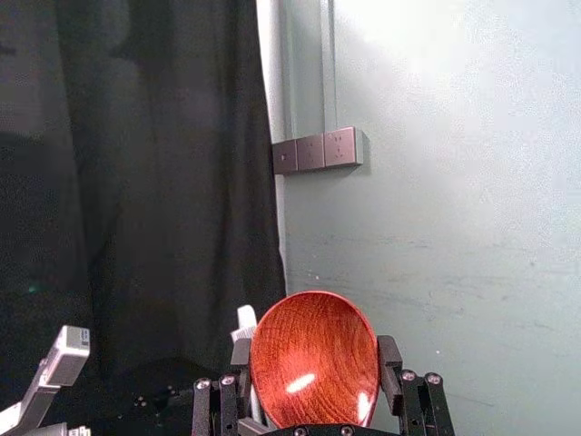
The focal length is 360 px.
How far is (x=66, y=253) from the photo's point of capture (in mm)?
744

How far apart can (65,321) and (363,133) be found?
0.780m

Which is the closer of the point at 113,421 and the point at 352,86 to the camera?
the point at 113,421

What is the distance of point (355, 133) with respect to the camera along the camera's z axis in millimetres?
833

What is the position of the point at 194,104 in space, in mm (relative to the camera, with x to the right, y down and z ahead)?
(-243, -293, 910)

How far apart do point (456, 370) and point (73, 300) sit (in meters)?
0.827

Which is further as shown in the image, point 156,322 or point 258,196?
point 258,196

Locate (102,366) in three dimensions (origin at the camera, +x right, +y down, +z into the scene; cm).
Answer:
(-41.6, 32.7, 78.5)

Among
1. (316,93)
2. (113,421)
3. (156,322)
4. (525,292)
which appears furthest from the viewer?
(316,93)

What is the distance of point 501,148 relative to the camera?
2.224 feet

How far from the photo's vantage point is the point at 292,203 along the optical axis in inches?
39.61

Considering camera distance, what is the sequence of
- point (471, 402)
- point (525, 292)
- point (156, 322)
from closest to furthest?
point (525, 292), point (471, 402), point (156, 322)

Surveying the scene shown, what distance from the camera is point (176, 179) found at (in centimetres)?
88.6

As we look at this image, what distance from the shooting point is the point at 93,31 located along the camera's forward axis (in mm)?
764

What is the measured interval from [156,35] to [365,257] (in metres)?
0.735

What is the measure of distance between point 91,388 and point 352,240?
667 mm

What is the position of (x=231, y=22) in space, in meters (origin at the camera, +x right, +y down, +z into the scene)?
(-0.162, -0.540, 0.974)

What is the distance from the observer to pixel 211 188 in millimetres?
936

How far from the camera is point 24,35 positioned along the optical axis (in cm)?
68.5

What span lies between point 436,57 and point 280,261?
625 millimetres

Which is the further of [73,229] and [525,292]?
[73,229]

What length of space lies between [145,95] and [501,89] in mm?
761

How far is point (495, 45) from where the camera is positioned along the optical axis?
674 mm
